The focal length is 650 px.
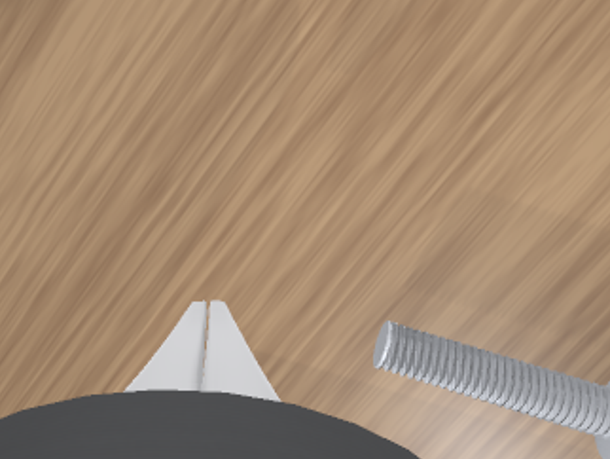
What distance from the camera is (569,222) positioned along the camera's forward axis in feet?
0.53

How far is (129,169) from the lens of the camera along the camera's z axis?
0.524ft

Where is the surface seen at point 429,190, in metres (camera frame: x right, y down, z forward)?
(0.029, -0.009, 0.160)

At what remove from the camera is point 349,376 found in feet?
0.56

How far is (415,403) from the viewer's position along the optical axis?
6.84 inches

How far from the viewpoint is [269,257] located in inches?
6.49

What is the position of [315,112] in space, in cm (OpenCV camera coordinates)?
(0.2, -2.8, 15.6)

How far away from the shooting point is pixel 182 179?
0.526 ft

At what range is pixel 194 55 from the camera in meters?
0.15

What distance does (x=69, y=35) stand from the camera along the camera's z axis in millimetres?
152

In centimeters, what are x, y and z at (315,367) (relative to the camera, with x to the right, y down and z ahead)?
(0.2, 3.6, 17.2)

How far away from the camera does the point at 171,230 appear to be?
6.43 inches
